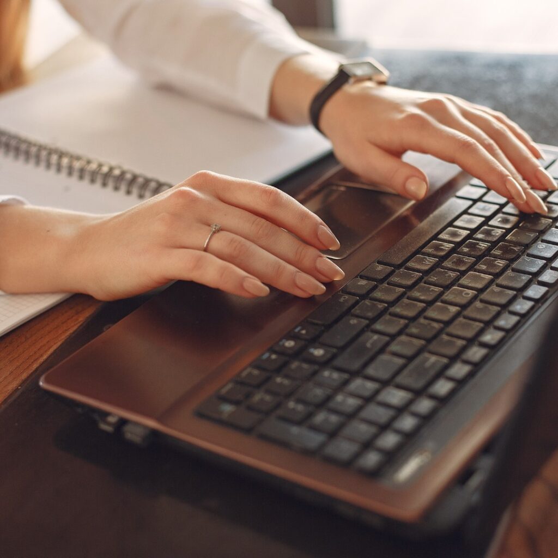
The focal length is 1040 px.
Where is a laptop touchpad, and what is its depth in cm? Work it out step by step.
Position in the image: (355, 214)
Edge pixels: (310, 210), (414, 202)
Apparent size = √((414 - 310)² + (210 - 202)²) = 104 px
Actual size ≈ 6.4 cm
Distance from the camera = focal length × actual size / apparent size = 1040 × 6.4 / 104 = 64.0 cm
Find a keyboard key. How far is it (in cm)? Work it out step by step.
Position in the image: (292, 435)
Edge pixels: (259, 426), (324, 443)
Apparent size = √((324 - 259)² + (443 - 426)²) = 67 px
Actual size ≈ 3.0 cm
Distance from the camera = focal length × actual size / apparent size = 1040 × 3.0 / 67 = 46.6 cm
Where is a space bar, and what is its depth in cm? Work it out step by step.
Position in the image: (424, 231)
Edge pixels: (380, 262), (468, 200)
Apparent size = √((468 - 380)² + (262 - 200)²) = 108 px
Actual size ≈ 6.1 cm
Distance from the camera = focal length × actual size / apparent size = 1040 × 6.1 / 108 = 58.7 cm
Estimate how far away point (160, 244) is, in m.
0.57
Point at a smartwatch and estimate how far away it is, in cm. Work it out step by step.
Position in the image: (345, 77)
Edge pixels: (310, 109), (378, 62)
Apparent size = √((378 - 310)² + (109 - 62)²) = 83 px
Actual size ≈ 5.8 cm
Distance from the camera = focal length × actual size / apparent size = 1040 × 5.8 / 83 = 72.7 cm
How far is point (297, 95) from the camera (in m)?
0.76
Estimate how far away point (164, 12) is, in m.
0.85
